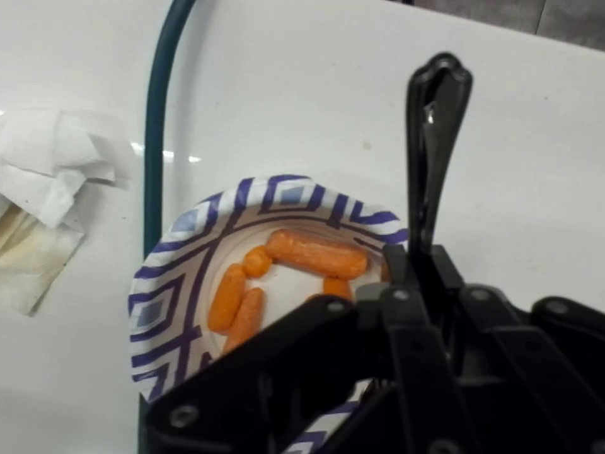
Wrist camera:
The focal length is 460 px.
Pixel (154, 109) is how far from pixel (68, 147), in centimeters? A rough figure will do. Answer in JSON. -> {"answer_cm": 4}
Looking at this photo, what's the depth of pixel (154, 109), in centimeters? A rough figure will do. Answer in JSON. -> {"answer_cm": 22}
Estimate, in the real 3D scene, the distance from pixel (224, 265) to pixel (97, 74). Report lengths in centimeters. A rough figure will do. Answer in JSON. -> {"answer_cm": 11}
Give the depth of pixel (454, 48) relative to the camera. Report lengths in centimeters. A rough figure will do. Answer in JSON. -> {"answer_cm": 22}
